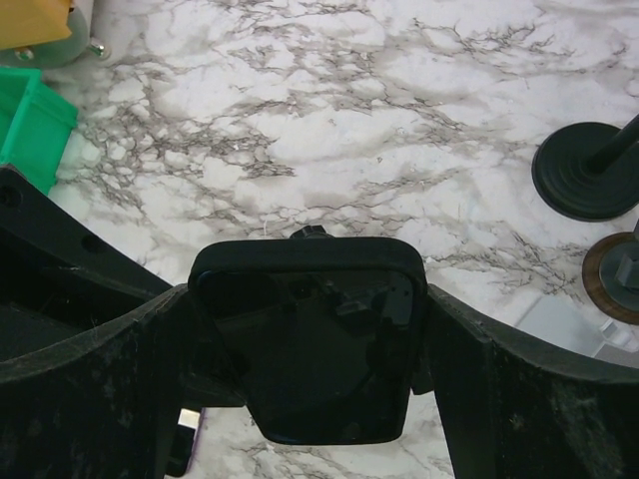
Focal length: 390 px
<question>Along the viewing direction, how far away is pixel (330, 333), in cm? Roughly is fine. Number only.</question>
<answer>13</answer>
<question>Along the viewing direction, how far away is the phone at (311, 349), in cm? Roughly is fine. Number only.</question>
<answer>14</answer>
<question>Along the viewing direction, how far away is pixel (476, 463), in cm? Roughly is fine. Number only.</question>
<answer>9</answer>
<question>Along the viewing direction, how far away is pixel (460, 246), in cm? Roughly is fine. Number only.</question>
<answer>43</answer>
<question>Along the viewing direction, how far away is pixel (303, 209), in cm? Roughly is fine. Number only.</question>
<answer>47</answer>
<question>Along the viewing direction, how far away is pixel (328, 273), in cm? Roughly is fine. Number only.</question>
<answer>11</answer>
